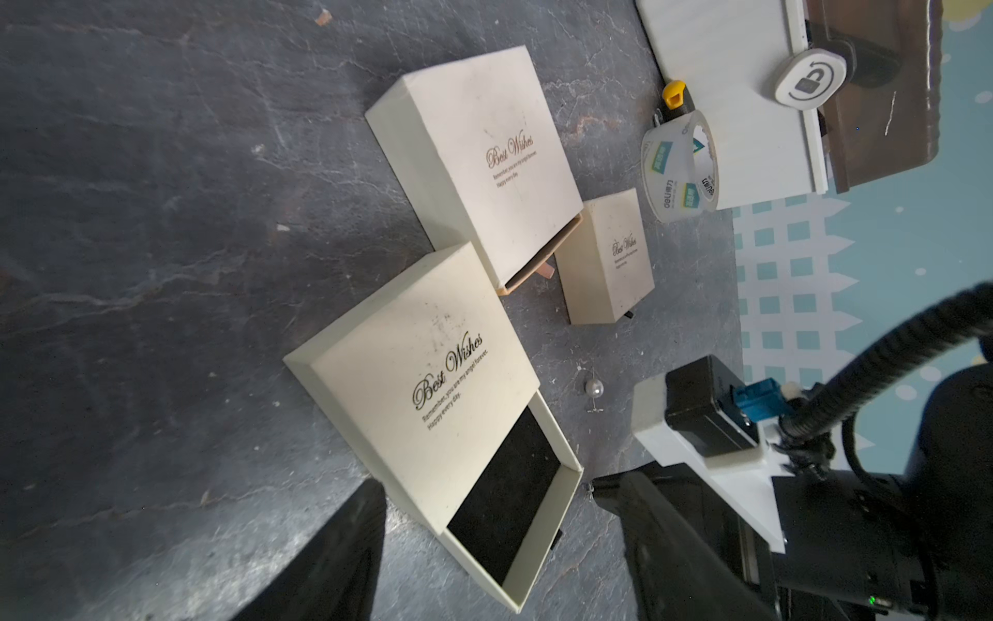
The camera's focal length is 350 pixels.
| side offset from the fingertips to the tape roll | 184 millimetres right |
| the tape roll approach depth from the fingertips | 307 millimetres |
